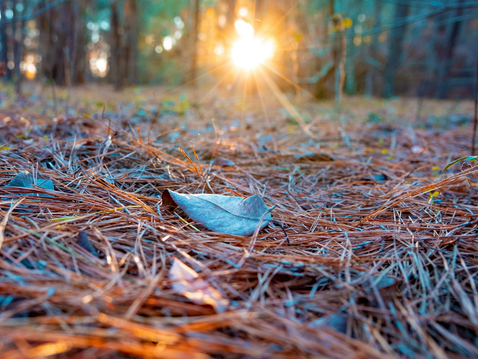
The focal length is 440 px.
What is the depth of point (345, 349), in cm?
22.2
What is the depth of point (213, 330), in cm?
22.9
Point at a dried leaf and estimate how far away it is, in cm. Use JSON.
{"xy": [221, 211], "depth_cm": 34.5}
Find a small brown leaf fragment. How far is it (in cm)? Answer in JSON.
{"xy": [194, 287], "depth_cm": 25.1}
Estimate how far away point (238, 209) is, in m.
0.347
